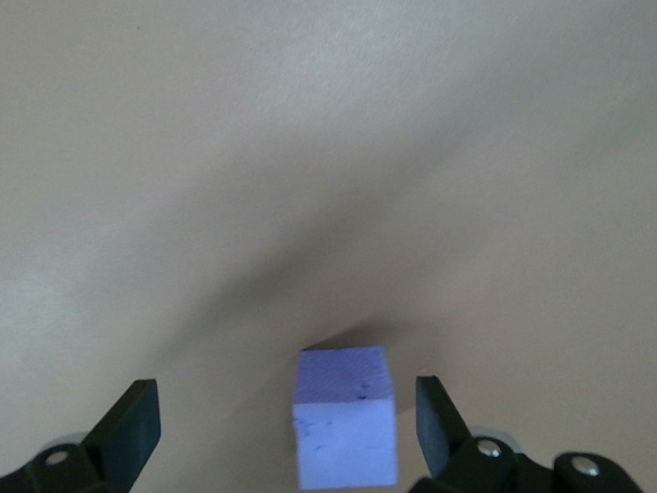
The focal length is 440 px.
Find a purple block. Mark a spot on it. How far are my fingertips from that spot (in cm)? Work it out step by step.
Where the fingertips would meet: pixel (288, 382), depth ≈ 16.4 cm
Purple block: pixel (343, 413), depth ≈ 25.6 cm
Forward = object depth - fingertip depth = 25.6 - 16.4 = 9.2 cm
Right of the fingertips ≈ 2.6 cm
Down from the fingertips ≈ 5.2 cm
Total distance = √(forward² + right² + down²) = √(9.2² + 2.6² + 5.2²) = 10.9 cm
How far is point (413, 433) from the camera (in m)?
0.324
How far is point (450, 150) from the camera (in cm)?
27.7
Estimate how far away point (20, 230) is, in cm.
29.1
